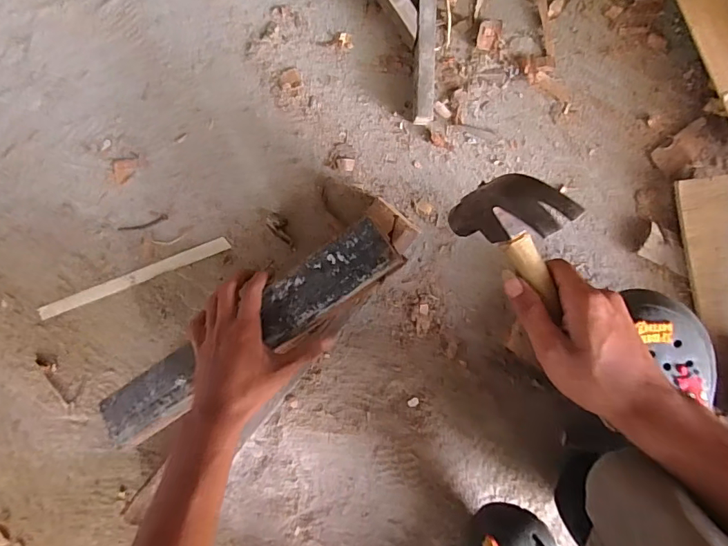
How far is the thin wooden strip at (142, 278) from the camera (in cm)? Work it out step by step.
Edge pixels: (38, 315), (228, 242)
True span ≈ 26.1 cm
Span in pixels = √((228 - 38)² + (315 - 242)²) = 204 px
Focal length ≈ 440 px
Depth = focal length · true span / span in pixels = 440 · 26.1 / 204 = 56.3 cm
